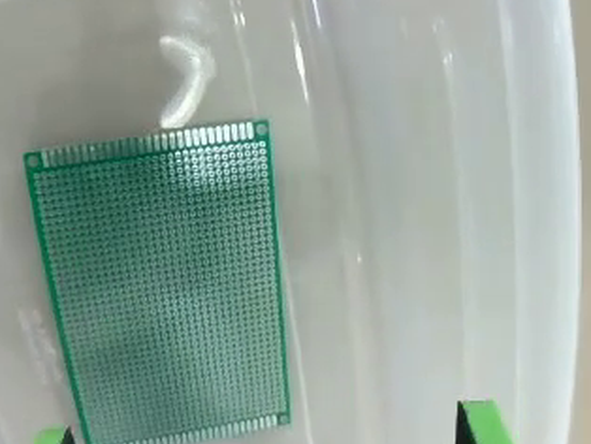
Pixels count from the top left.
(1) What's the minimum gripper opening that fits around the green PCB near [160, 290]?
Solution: 8.0 centimetres
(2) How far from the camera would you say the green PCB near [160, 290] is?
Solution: 23.4 centimetres
